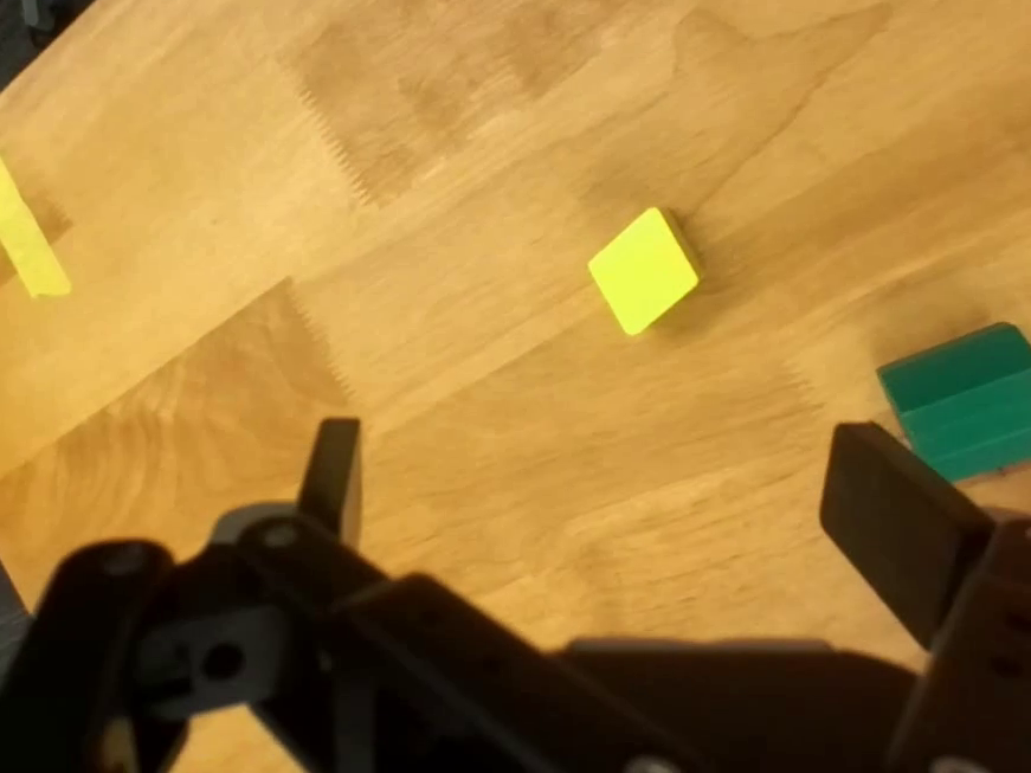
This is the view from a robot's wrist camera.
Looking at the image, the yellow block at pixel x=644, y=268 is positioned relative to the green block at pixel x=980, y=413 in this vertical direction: up.
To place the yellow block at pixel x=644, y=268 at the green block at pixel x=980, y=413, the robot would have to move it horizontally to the right in the image.
